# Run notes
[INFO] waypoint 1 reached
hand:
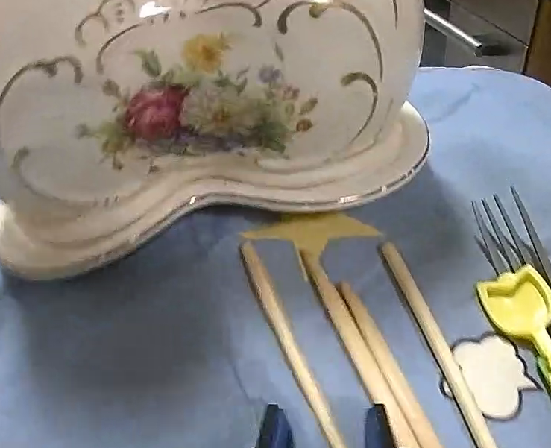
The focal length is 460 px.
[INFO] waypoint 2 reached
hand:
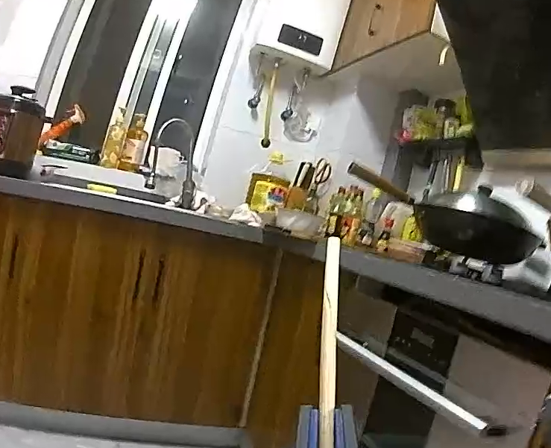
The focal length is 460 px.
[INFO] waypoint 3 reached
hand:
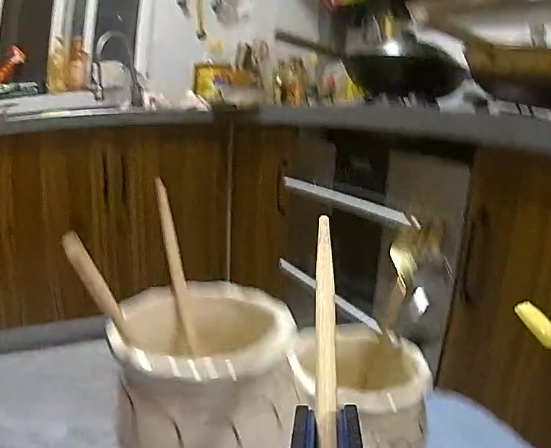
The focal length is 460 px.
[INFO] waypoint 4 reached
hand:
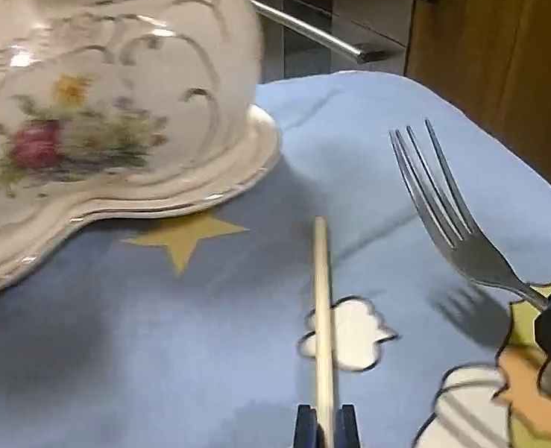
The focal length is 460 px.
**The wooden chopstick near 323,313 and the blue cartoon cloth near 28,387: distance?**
Approximately 10.9 centimeters.

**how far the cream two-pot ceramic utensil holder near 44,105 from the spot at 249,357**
Approximately 11.0 centimeters.

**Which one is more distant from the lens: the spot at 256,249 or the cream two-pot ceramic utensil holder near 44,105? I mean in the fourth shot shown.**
The spot at 256,249.

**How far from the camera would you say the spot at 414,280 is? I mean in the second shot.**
Approximately 78.6 centimeters.

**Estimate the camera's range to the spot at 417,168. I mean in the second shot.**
Approximately 177.0 centimeters.

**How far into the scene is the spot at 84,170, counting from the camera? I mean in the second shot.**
Approximately 174.9 centimeters.

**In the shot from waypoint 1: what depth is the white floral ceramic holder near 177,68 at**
Approximately 12.1 centimeters.

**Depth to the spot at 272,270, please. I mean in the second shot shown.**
Approximately 147.5 centimeters.

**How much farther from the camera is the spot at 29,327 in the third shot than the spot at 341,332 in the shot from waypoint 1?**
125.7 centimeters.

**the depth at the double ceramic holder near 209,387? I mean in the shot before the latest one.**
Approximately 16.2 centimeters.

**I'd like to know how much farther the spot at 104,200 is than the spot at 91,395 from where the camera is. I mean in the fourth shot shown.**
Approximately 4.1 centimeters.

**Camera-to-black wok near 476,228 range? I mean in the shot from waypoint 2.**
Approximately 99.4 centimeters.

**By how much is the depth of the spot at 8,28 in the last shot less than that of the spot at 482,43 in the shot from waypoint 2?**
108.6 centimeters.

